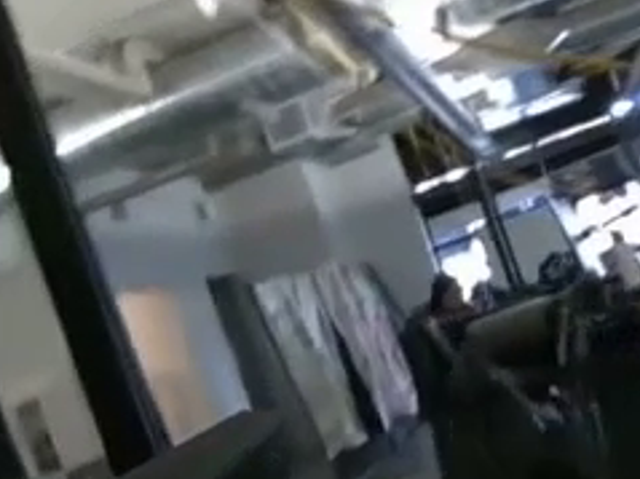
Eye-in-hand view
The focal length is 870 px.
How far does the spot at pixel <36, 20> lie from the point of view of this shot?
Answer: Approx. 4.20 m.
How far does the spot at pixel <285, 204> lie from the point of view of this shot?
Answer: Approx. 5.82 m.
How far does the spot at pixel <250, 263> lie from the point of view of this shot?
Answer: Approx. 5.83 m.
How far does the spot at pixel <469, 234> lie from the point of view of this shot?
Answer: Approx. 5.30 m.
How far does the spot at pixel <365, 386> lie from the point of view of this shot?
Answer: Approx. 5.72 m.
